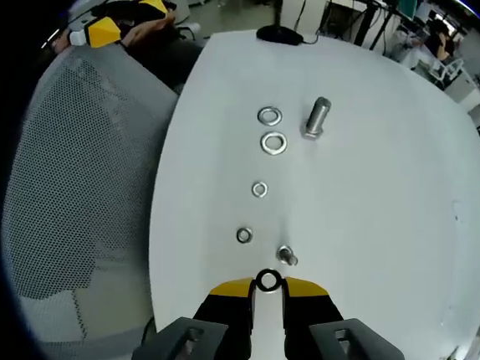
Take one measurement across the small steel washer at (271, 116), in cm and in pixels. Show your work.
True size ≈ 3.6 cm
Endpoints: (257, 116), (282, 116)
Size in pixels = 282 − 257 = 25 px
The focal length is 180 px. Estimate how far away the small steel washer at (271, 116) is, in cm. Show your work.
Distance = focal length × true size / size in pixels = 180 × 3.6 / 25 = 25.9 cm
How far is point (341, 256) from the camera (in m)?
0.20
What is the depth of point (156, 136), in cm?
24.3
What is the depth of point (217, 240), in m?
0.21
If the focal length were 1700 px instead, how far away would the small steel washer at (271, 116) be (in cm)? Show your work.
Distance = focal length × true size / size in pixels = 1700 × 3.6 / 25 = 244.8 cm
